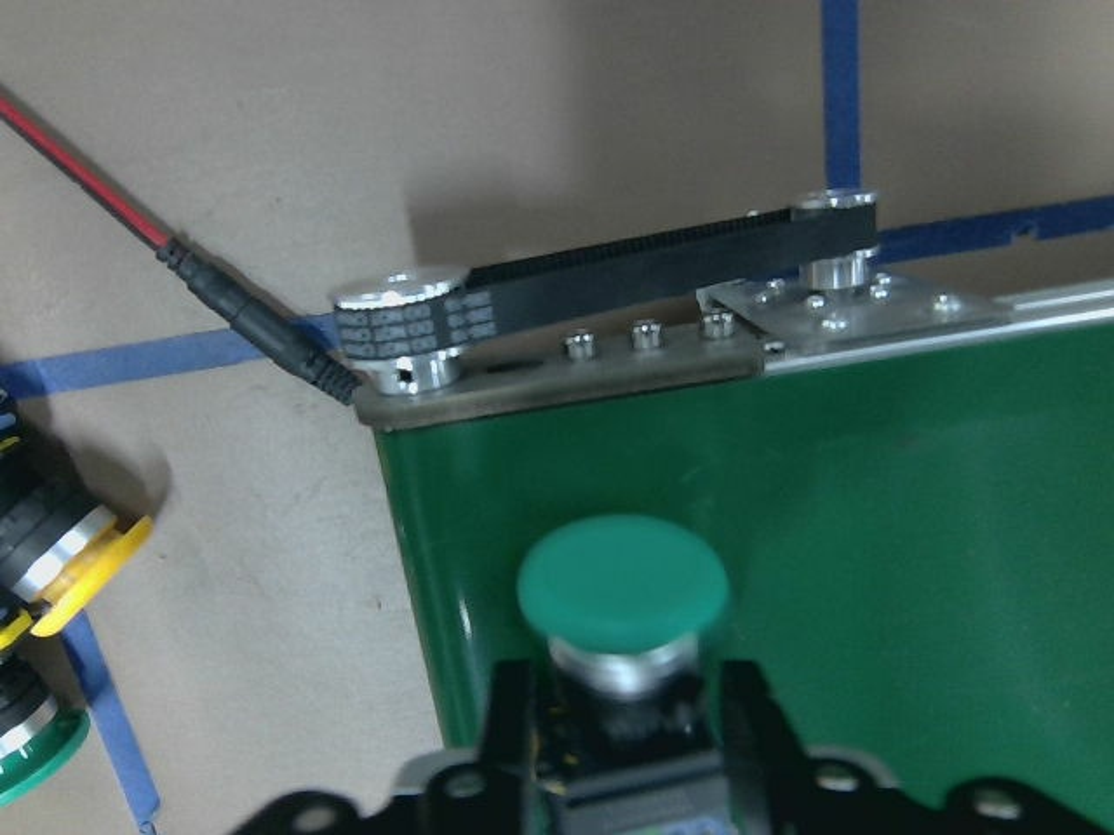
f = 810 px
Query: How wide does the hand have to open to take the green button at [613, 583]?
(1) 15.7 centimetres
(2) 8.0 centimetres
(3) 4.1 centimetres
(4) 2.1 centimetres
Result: (3) 4.1 centimetres
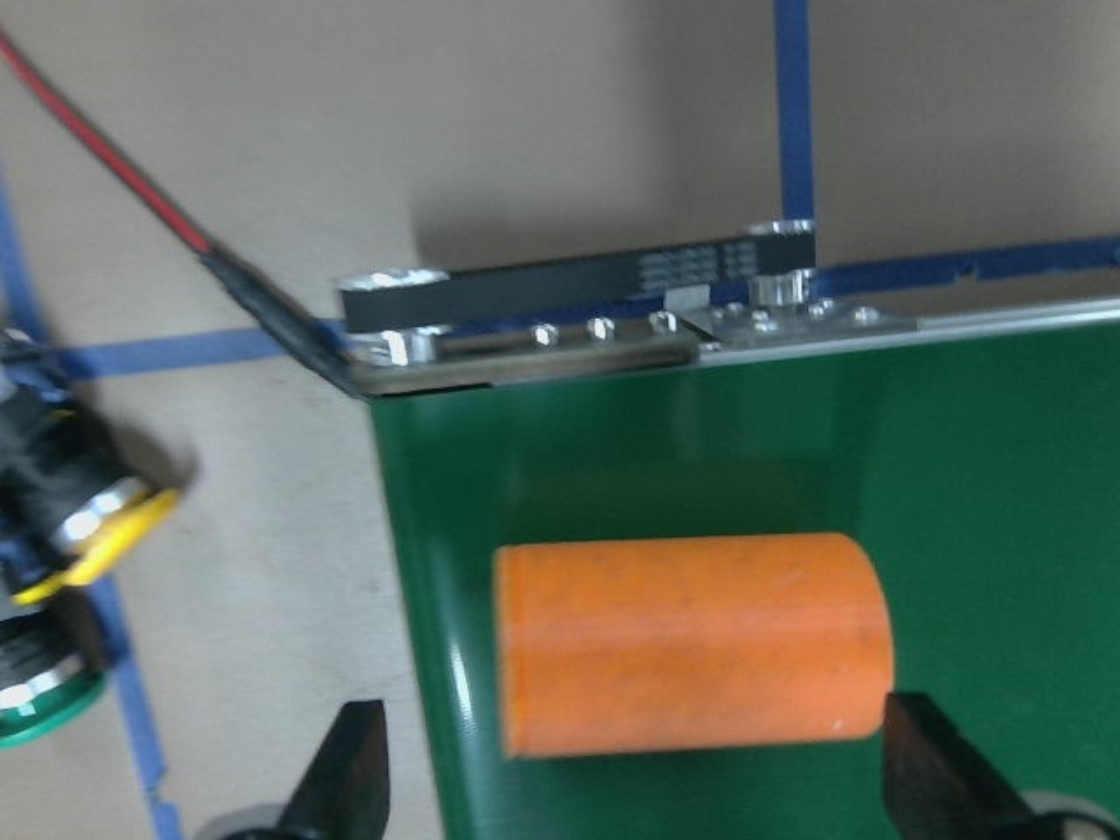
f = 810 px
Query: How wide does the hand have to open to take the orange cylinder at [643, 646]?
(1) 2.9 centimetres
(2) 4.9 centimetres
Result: (2) 4.9 centimetres
